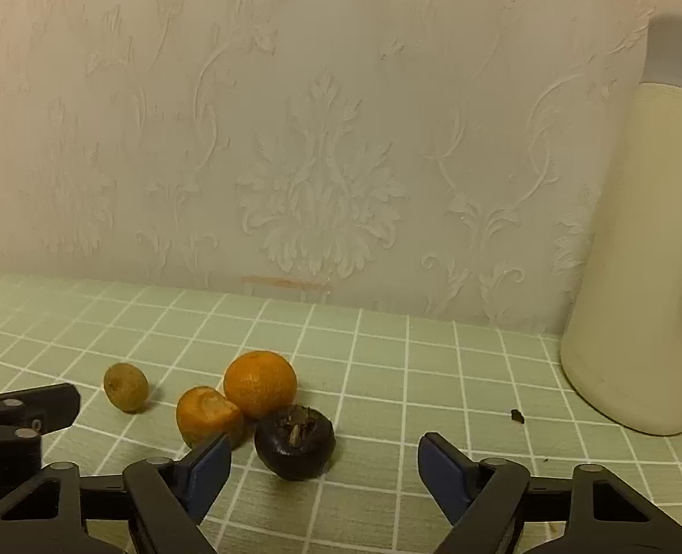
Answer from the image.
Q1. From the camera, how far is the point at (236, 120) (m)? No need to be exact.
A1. approximately 0.33 m

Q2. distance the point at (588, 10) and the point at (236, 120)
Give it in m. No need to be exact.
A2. approximately 0.30 m

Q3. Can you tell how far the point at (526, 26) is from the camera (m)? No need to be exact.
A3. approximately 0.27 m

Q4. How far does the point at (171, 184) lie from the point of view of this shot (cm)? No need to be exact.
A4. approximately 36 cm

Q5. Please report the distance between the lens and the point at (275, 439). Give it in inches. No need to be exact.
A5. approximately 8 in

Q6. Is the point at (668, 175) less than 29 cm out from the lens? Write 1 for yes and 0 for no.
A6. 1

